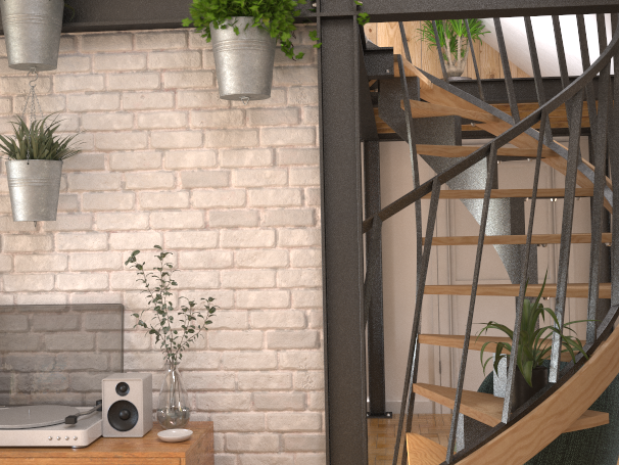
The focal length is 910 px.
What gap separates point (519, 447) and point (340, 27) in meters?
1.63

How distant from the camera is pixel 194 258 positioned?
3.21m

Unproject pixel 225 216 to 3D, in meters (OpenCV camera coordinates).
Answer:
(-0.30, -0.06, 3.20)

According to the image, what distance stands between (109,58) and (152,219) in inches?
23.5

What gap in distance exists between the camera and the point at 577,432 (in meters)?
4.44

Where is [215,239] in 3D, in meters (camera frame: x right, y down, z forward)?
(-0.33, 0.02, 3.21)

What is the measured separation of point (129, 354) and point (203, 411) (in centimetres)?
33

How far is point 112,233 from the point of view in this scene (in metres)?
3.24

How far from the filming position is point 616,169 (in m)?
3.79

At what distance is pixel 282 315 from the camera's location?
3187 millimetres

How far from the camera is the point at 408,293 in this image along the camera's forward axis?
25.8ft

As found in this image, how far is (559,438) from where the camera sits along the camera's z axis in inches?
175

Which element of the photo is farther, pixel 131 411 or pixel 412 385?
pixel 412 385

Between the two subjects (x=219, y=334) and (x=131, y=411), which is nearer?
(x=131, y=411)

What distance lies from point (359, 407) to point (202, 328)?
2.01 feet

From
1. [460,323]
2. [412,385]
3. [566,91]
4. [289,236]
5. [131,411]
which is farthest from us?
[460,323]

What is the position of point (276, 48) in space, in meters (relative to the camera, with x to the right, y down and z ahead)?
(-0.12, -0.65, 3.18)

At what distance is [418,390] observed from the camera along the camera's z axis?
422cm

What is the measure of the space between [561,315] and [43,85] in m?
2.10

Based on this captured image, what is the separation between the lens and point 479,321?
7793 mm

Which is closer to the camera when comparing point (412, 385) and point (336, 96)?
point (336, 96)

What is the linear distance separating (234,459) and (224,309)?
53 centimetres

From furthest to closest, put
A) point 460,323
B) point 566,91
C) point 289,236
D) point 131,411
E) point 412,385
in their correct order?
point 460,323, point 412,385, point 566,91, point 289,236, point 131,411
